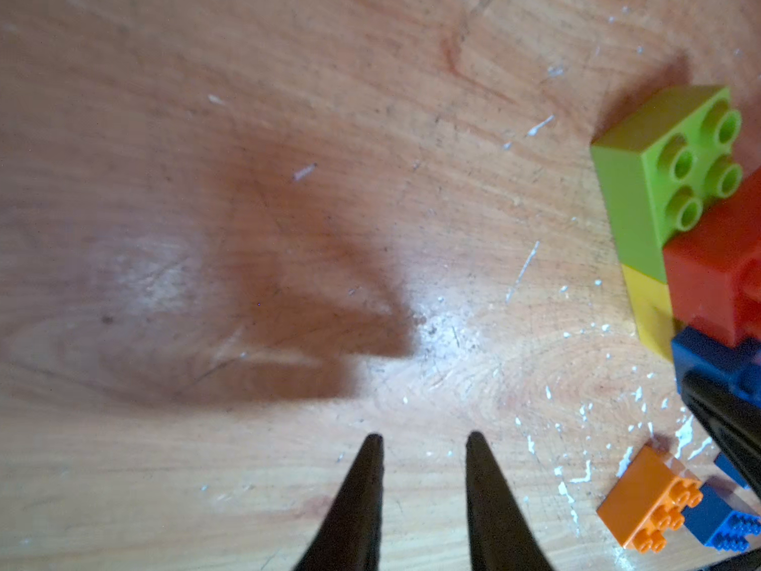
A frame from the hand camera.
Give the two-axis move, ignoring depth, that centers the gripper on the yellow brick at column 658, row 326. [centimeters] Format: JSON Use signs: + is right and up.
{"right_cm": 9.6, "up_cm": 0.3}

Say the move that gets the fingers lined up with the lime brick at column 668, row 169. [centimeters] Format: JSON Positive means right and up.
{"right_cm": 7.0, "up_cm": 6.6}

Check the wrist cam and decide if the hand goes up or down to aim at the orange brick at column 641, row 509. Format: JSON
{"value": "down"}

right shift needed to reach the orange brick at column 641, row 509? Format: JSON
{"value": true}

